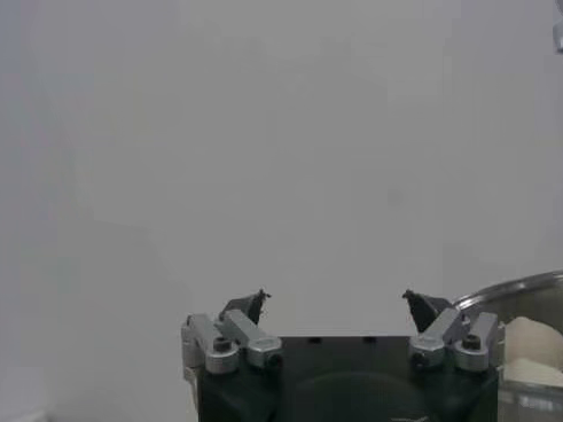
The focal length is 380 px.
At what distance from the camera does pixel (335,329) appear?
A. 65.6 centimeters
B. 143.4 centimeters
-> A
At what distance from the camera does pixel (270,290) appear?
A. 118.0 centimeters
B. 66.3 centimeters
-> B
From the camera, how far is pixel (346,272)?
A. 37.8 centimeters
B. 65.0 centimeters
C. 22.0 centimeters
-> B
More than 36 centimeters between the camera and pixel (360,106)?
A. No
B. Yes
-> B
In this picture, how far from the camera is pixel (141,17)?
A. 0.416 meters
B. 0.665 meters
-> B
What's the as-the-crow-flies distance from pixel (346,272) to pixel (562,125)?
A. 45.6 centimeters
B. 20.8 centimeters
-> A
